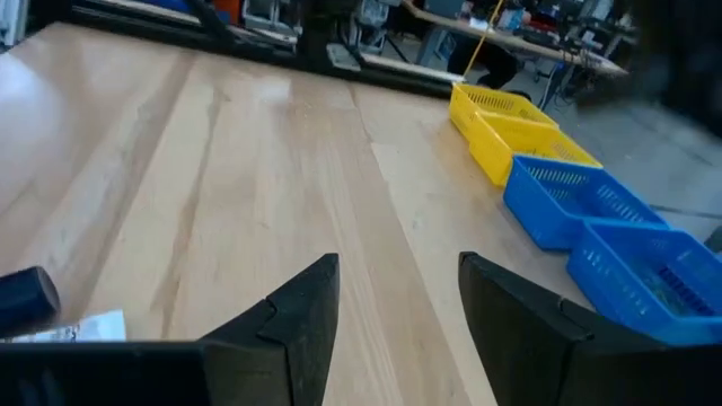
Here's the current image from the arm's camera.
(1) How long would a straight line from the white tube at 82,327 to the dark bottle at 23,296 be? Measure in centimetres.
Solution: About 3 centimetres.
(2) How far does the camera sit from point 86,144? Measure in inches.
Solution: About 13 inches.
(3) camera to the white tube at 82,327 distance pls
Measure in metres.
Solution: About 0.20 metres.
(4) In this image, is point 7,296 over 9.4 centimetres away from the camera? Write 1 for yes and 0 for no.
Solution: 1
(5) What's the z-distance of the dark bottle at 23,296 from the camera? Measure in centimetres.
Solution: About 19 centimetres.
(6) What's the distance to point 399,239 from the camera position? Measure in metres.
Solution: About 0.35 metres.
